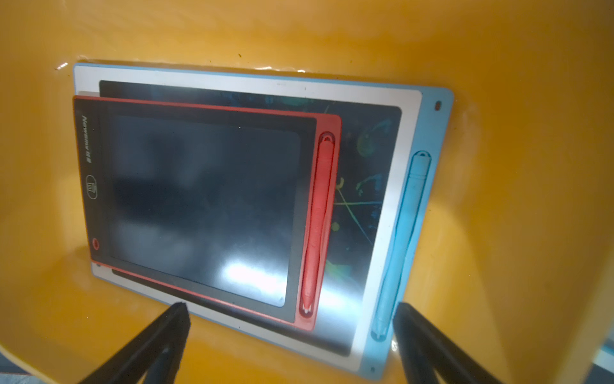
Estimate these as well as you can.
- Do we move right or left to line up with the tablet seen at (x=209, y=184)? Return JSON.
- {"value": "left"}
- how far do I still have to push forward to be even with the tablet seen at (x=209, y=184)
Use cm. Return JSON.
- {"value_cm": 6.8}
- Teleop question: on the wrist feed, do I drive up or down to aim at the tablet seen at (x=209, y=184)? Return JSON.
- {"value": "up"}
